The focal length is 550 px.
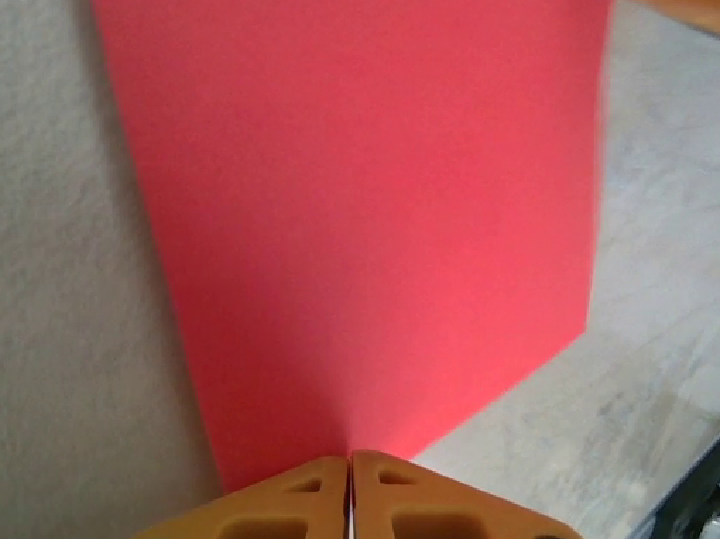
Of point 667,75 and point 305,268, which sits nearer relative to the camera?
point 305,268

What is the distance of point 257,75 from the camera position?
6.8cm

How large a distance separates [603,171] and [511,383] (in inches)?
2.22

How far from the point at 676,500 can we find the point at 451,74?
1.136 feet

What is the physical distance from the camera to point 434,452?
0.13 m

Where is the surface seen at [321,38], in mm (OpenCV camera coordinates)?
(-5, -30, 72)

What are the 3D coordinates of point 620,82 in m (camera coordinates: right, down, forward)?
(0.057, -0.041, 0.122)

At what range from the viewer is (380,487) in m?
0.08

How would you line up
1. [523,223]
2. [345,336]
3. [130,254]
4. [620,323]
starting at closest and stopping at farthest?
1. [130,254]
2. [345,336]
3. [523,223]
4. [620,323]

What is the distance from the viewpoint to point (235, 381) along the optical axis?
0.267 feet

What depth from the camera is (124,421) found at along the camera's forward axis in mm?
72

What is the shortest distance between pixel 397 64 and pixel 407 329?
0.05 metres

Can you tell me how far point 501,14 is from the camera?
91mm

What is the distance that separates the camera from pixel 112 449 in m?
0.07

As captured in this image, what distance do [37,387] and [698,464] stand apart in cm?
40.5

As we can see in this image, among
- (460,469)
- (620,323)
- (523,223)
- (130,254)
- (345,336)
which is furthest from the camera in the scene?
(620,323)

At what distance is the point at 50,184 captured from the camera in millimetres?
56

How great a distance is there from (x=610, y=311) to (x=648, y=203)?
33 mm

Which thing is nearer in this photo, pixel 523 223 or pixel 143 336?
pixel 143 336

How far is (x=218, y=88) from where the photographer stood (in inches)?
2.54

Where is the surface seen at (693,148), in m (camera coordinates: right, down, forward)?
(0.097, -0.035, 0.163)

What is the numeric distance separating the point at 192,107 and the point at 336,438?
0.214 feet

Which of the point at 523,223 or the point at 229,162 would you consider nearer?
the point at 229,162
